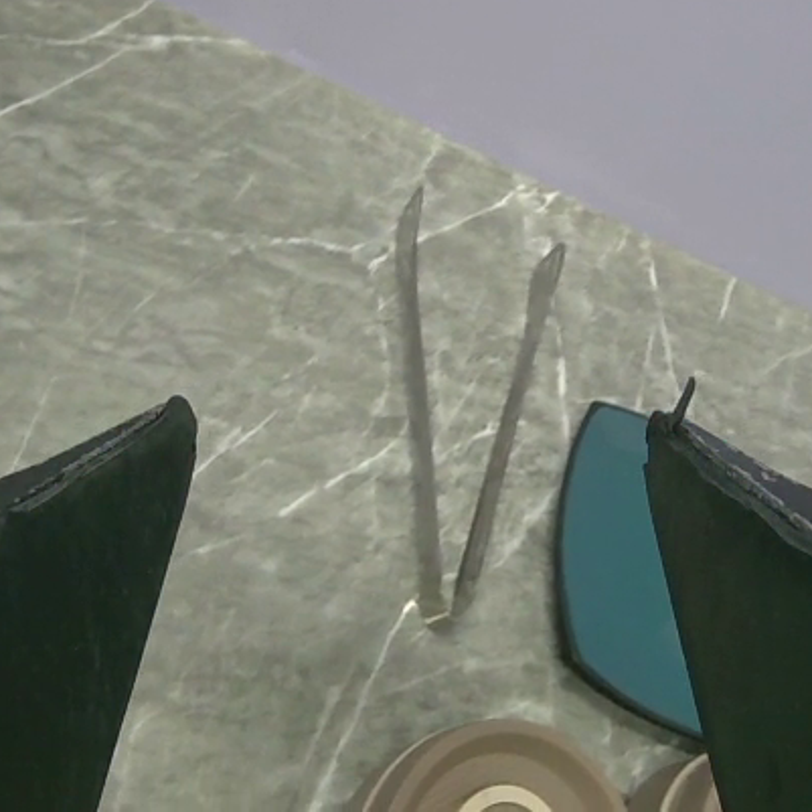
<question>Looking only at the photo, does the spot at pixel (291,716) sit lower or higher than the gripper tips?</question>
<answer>lower</answer>
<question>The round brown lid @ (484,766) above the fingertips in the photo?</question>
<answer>no</answer>
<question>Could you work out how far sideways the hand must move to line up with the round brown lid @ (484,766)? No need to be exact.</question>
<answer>right 2 centimetres</answer>
